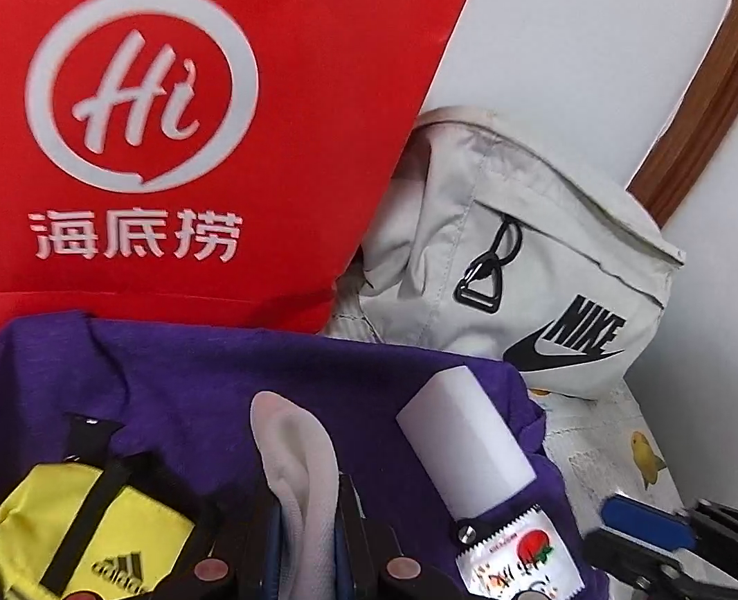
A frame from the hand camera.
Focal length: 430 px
[request] Find the depth of the purple towel at (186,376).
Options: 8.4 inches | 4.4 inches | 16.0 inches | 30.5 inches
[reply] 8.4 inches
[request] Depth to the spot at pixel (46,224), please.
Options: 3.5 inches | 5.6 inches | 2.2 inches
[reply] 5.6 inches
[request] Based on this photo, what's the distance between the red paper bag at (172,127) and the spot at pixel (46,224)?
Options: 2.8 inches | 18.2 inches | 5.2 inches | 9.7 inches
[reply] 2.8 inches
[request] Does the red paper bag at (172,127) lie farther from the camera than the white sponge block at (463,452)?
Options: Yes | No
[reply] No
[request] What is the true 3D distance from the white glove at (300,473) to the small white snack packet at (518,556)?
Options: 6.9 inches | 3.2 inches | 14.9 inches | 32.2 inches
[reply] 6.9 inches
[request] Which of the small white snack packet at (518,556) and the white glove at (300,473) is at the greater distance from the camera?
Options: the small white snack packet | the white glove
[reply] the small white snack packet
[request] Less than 20 inches between the lens and the spot at pixel (477,252)?
Options: No | Yes
[reply] Yes
[request] Which has the larger depth value, the spot at pixel (491,477) or the spot at pixel (158,474)?
Options: the spot at pixel (158,474) | the spot at pixel (491,477)
[reply] the spot at pixel (491,477)
